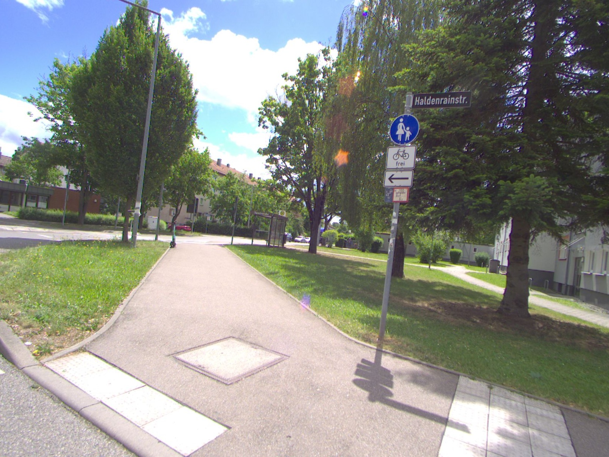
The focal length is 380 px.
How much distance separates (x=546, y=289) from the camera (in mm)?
22596

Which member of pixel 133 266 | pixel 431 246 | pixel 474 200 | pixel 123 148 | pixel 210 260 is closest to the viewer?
pixel 474 200

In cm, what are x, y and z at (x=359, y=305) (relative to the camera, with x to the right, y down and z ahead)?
(109, 149, 747)

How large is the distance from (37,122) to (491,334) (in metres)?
41.0

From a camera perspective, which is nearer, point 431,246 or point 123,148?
point 123,148

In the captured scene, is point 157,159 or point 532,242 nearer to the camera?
point 532,242

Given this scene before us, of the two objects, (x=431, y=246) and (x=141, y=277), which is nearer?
(x=141, y=277)

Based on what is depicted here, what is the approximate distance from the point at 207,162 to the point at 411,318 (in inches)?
1642

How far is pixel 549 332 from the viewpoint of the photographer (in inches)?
302

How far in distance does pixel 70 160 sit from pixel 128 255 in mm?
27919

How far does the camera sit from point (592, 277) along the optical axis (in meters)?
17.2

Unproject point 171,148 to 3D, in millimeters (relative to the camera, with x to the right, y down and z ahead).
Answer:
(-5603, -3223, 15998)

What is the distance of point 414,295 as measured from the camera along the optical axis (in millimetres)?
11368

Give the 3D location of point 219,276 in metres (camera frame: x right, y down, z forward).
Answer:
(-2.13, 1.17, 9.44)

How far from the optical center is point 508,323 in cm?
834

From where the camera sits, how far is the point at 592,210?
723 centimetres

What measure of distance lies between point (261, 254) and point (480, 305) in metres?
11.3

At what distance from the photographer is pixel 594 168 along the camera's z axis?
7.64 metres

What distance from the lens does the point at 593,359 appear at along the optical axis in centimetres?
568

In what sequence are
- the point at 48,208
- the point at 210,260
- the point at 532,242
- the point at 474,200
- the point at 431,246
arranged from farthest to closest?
the point at 48,208 → the point at 431,246 → the point at 210,260 → the point at 532,242 → the point at 474,200

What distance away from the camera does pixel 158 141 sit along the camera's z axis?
1561 centimetres

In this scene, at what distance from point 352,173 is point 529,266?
33.2ft

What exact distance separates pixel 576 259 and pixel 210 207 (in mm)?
63268
